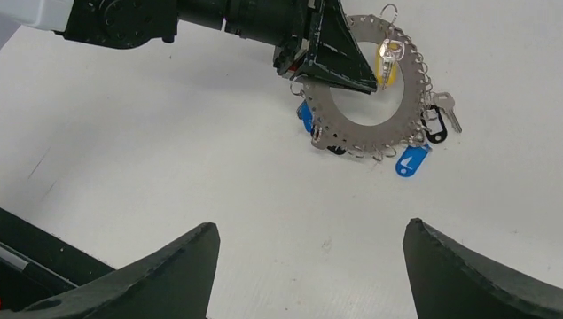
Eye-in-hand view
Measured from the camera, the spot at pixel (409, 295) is 345 mm away.
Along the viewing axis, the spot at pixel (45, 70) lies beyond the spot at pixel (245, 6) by 263 mm.
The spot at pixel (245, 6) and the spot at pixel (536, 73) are 328 mm apart.
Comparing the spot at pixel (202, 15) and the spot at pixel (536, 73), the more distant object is the spot at pixel (536, 73).
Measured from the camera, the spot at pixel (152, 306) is 90 mm away.
